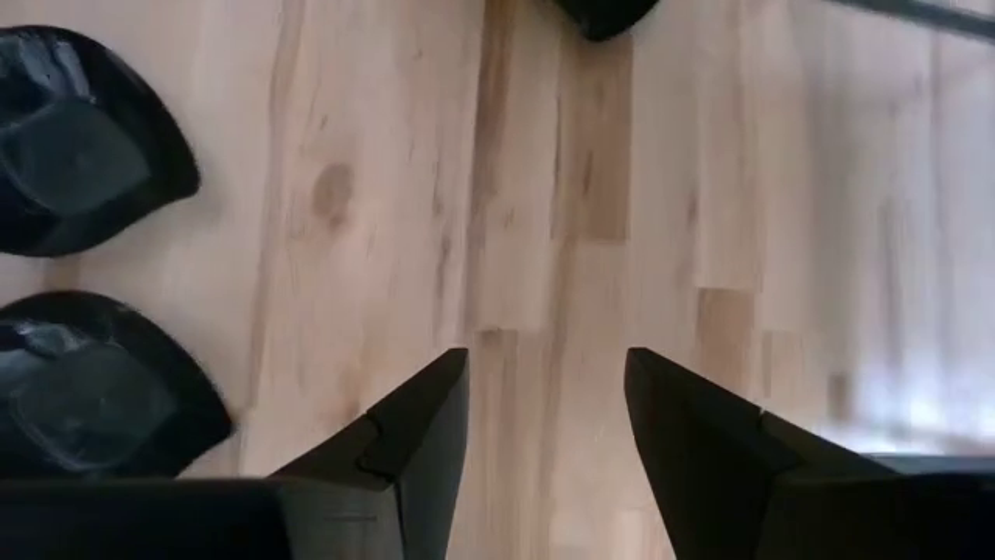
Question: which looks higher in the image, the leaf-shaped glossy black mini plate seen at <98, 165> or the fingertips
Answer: the leaf-shaped glossy black mini plate seen at <98, 165>

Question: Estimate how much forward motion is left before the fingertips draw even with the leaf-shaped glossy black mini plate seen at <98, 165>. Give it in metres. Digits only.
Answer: 0.122

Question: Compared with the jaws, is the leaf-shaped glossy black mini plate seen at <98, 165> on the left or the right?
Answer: left

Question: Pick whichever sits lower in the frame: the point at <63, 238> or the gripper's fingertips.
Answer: the gripper's fingertips

